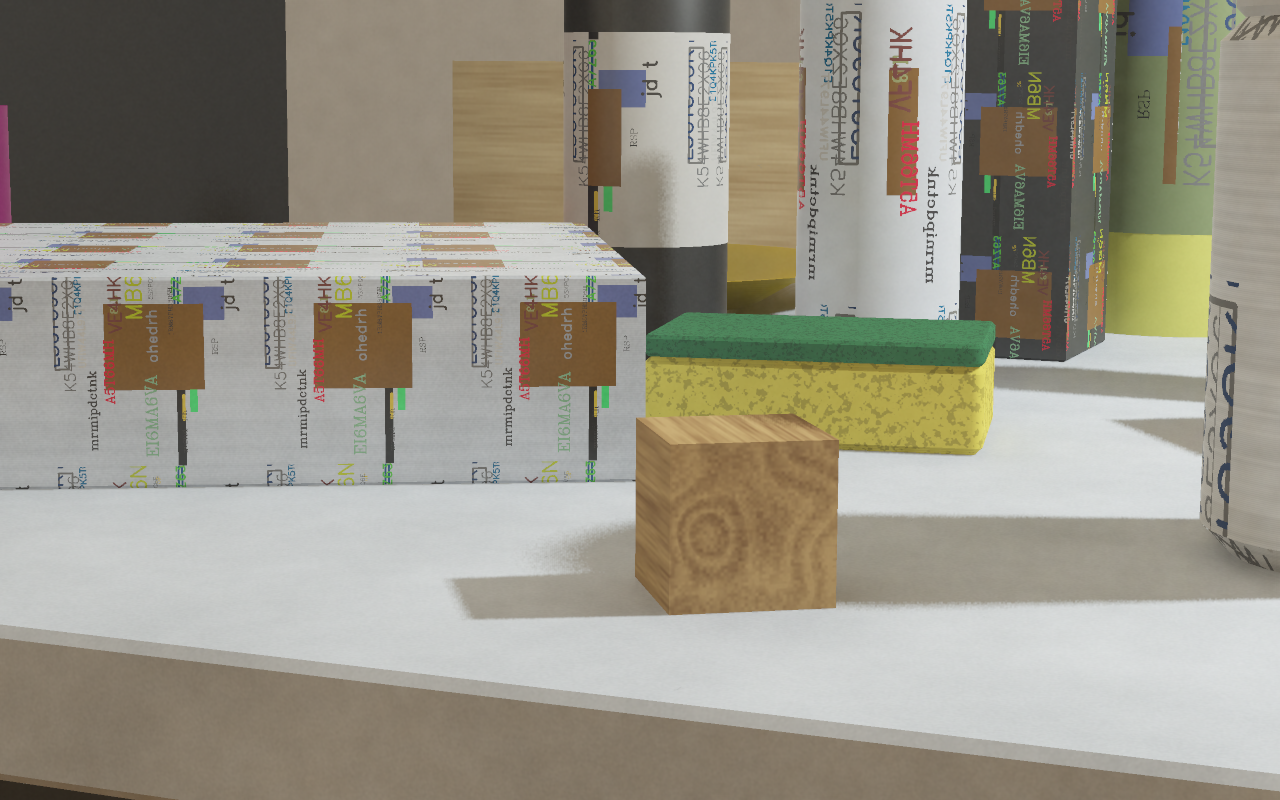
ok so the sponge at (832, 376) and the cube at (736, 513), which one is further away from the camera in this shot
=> the sponge
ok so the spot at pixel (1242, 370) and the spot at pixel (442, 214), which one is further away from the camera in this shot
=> the spot at pixel (442, 214)
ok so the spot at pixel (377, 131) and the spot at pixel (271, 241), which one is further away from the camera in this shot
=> the spot at pixel (377, 131)
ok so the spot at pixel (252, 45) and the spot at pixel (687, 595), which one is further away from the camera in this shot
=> the spot at pixel (252, 45)
